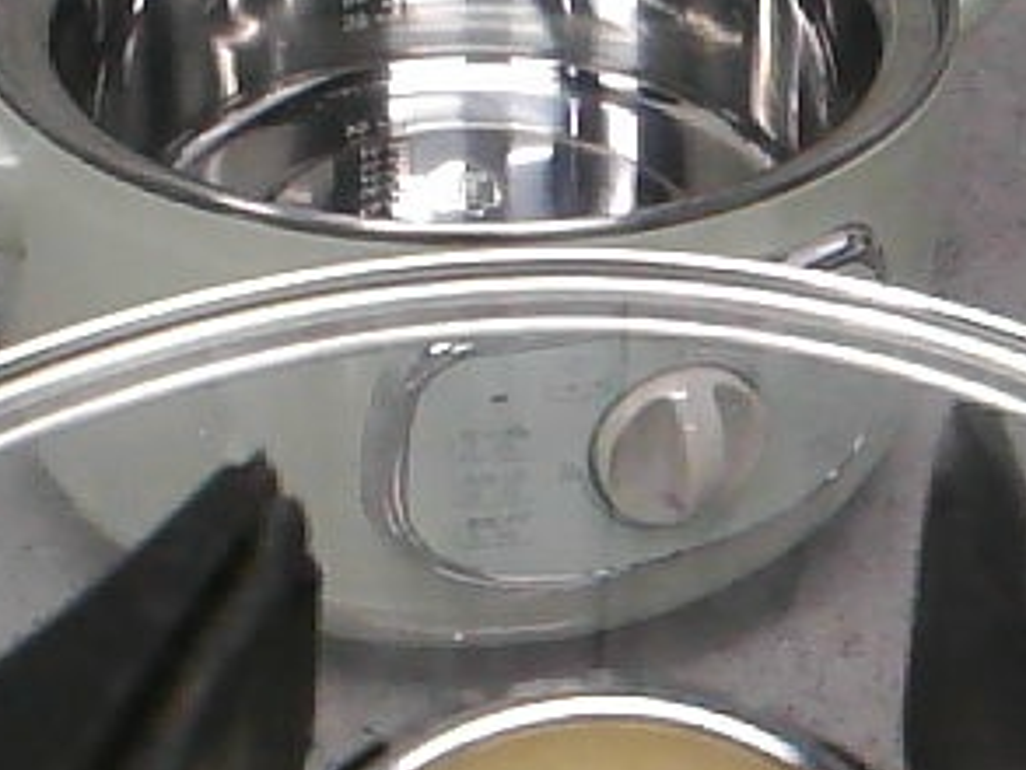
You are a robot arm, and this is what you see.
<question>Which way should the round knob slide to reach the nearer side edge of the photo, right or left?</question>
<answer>right</answer>
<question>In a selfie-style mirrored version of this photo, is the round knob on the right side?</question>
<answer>no</answer>
